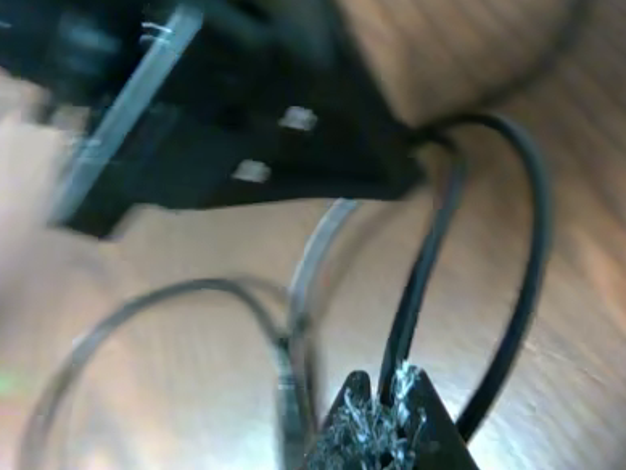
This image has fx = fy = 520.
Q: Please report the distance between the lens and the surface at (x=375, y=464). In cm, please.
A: Approx. 6.4 centimetres.
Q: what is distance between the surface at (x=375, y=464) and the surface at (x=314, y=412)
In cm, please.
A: Approx. 13.3 centimetres.
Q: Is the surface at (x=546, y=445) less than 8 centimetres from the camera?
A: No.
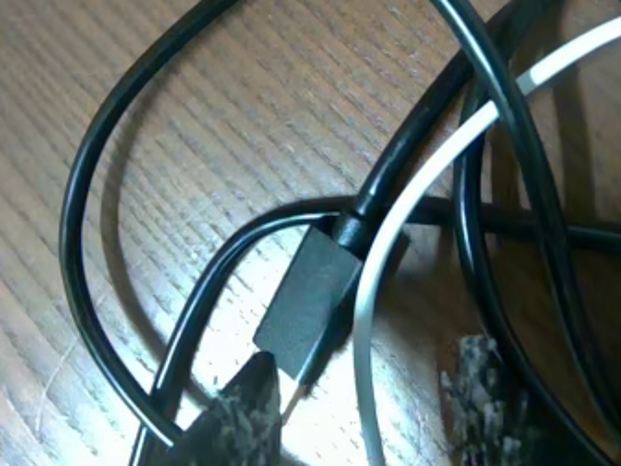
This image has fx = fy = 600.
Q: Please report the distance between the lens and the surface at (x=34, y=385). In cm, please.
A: Approx. 14.6 centimetres.
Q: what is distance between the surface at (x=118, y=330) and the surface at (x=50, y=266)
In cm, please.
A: Approx. 2.2 centimetres.
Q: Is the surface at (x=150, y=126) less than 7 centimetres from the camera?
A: No.
